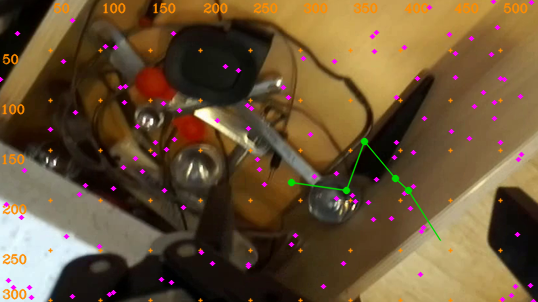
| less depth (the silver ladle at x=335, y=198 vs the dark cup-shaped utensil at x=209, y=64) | dark cup-shaped utensil |
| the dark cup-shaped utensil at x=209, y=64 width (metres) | 0.06 |
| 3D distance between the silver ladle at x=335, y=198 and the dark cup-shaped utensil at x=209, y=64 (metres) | 0.14 |
